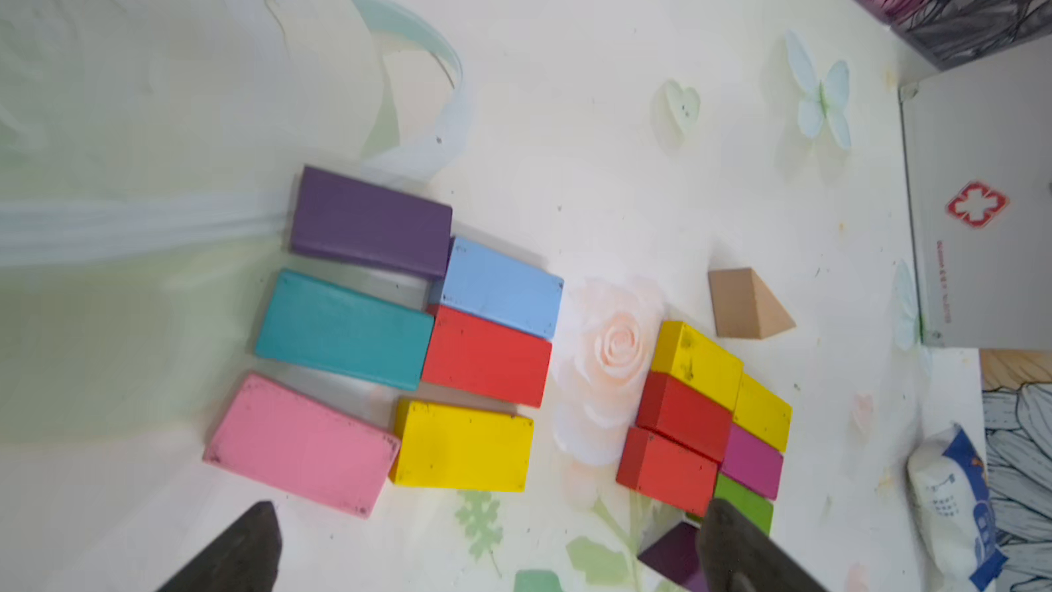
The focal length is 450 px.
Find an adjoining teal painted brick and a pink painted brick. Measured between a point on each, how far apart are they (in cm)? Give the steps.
Adjoining teal painted brick: pixel (330, 329), depth ~ 16.2 cm
Pink painted brick: pixel (286, 442), depth ~ 15.3 cm
Offset in the image plane ~ 3.7 cm
Depth offset = 16.2 - 15.3 = 0.9 cm
Straight-line distance = sqrt(offset in the image plane**2 + depth offset**2) = sqrt(3.7**2 + 0.9**2) = 3.8 cm
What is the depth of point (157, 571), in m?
0.145
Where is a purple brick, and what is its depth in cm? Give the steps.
Pixel: (365, 224)
Edge pixels: (296, 208), (449, 239)
Span in pixels = sqrt((449 - 296)**2 + (239 - 208)**2) = 156 px
Real span ~ 5.9 cm
Distance from the camera = focal length * real span / span in pixels = 450 * 5.9 / 156 = 17.0 cm
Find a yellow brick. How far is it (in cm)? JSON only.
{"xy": [467, 447], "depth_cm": 18.4}
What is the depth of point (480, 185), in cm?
21.5
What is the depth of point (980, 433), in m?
0.507
